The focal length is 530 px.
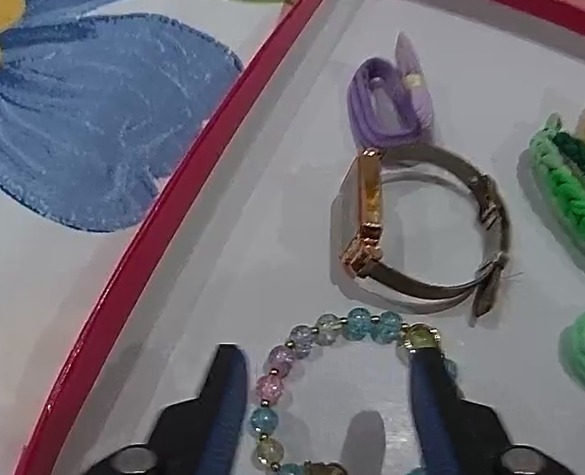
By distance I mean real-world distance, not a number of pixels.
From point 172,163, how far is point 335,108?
6.8 centimetres

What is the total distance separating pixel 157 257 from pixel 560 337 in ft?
0.439

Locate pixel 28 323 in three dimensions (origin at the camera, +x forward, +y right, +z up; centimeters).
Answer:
(14.3, -7.9, -2.6)

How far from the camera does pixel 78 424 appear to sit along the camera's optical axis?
0.130 m

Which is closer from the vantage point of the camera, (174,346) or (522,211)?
(174,346)

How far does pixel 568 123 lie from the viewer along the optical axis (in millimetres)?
213

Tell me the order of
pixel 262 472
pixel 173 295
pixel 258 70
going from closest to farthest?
pixel 262 472
pixel 173 295
pixel 258 70

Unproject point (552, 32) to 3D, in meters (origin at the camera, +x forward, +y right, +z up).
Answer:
(0.236, 0.134, 0.106)

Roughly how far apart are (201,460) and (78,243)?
97 millimetres

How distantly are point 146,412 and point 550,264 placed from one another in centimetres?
14.4

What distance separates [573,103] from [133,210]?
7.87 inches

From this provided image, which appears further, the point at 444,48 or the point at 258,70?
the point at 444,48

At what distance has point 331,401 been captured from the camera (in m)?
0.147

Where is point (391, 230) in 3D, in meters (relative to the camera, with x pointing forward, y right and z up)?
(0.179, 0.034, 0.002)

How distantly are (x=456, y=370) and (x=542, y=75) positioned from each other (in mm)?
158

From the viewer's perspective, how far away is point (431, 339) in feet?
0.516

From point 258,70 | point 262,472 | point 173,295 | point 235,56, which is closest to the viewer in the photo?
point 262,472

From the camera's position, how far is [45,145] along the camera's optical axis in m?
0.173

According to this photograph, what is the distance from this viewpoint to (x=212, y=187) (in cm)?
17.4

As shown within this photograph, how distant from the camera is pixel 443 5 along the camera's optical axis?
0.807 ft

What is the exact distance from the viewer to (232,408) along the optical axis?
10.3 cm

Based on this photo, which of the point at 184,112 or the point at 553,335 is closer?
the point at 553,335

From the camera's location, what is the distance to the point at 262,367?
0.151m
